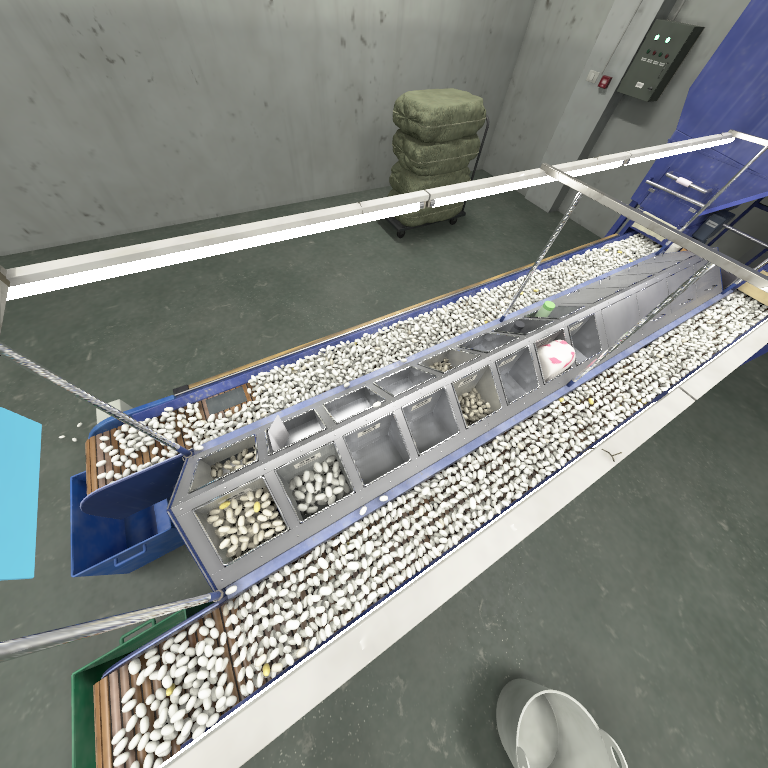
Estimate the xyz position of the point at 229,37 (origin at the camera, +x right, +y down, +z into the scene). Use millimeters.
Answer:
(-1403, -3147, 2503)

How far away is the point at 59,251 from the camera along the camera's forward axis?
115.05 inches

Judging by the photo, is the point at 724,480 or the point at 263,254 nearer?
the point at 724,480

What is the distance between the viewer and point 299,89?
9.797ft

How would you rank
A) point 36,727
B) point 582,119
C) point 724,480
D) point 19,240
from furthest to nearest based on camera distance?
point 582,119, point 19,240, point 724,480, point 36,727

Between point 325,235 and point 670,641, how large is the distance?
4486 mm

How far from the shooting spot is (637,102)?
3.144 m

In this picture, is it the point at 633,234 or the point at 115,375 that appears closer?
the point at 115,375

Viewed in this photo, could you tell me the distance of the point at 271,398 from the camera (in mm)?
1306

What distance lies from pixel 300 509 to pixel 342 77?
4.415 metres

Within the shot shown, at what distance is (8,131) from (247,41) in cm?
217.5

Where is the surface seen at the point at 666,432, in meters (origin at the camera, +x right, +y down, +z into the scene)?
(2.350, 0.404, 2.293)

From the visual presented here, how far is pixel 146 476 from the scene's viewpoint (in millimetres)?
1099

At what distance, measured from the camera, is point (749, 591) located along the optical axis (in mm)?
1721

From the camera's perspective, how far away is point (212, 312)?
2625 mm

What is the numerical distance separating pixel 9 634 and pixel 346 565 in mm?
1872

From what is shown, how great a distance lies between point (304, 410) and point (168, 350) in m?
1.907

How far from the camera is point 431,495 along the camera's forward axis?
115.8cm

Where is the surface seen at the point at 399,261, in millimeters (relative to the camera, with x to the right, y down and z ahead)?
(184, -1457, 3278)

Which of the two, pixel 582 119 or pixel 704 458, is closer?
pixel 704 458

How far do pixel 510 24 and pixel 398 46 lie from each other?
5.451 ft

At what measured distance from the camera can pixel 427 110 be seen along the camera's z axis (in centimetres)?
249.7

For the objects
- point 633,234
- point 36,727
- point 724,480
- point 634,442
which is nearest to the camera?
point 634,442
